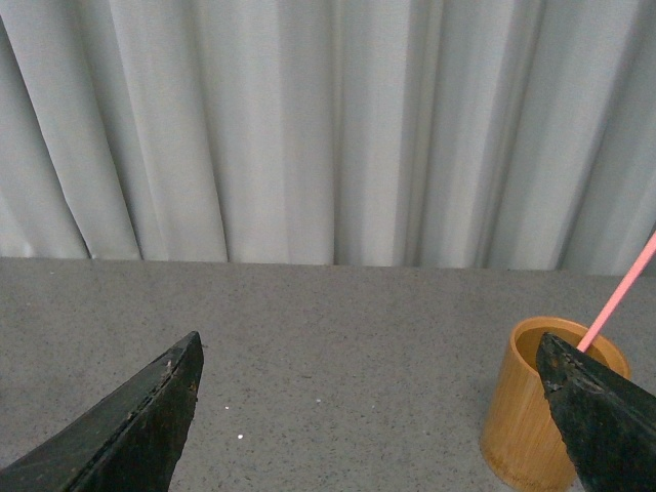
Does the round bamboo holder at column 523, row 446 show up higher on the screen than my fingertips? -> Nope.
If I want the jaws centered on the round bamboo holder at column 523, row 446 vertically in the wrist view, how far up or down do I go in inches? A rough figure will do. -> Around 9 inches down, I think.
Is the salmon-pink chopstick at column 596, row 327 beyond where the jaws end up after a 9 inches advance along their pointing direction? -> nope
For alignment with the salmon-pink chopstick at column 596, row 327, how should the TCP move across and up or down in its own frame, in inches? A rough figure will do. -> Move 8 inches to the right and 5 inches down.
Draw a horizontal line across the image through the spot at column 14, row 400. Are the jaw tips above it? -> Yep.
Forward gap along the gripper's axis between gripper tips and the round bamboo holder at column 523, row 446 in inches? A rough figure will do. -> Approx. 5 inches.
